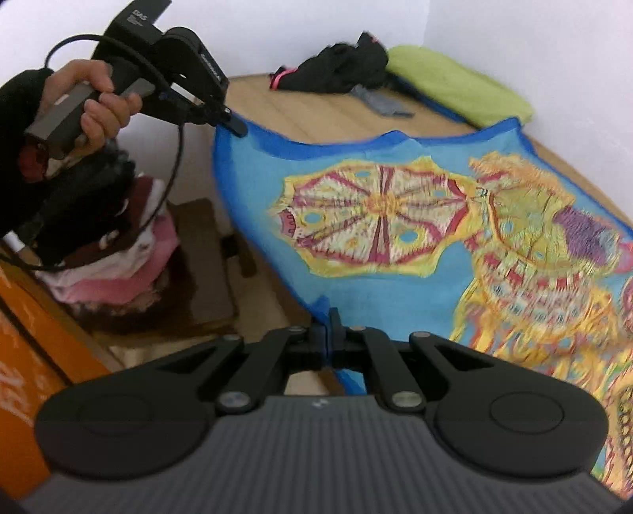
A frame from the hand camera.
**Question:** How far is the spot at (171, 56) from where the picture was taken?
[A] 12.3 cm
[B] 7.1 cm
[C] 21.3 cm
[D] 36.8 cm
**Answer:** [C] 21.3 cm

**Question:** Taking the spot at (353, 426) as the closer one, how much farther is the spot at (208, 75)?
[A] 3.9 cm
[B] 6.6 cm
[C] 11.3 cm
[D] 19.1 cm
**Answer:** [D] 19.1 cm

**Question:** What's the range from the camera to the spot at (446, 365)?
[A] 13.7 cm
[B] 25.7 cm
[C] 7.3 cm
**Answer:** [C] 7.3 cm

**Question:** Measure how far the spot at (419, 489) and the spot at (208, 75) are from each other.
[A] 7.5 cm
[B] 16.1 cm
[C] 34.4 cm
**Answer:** [C] 34.4 cm

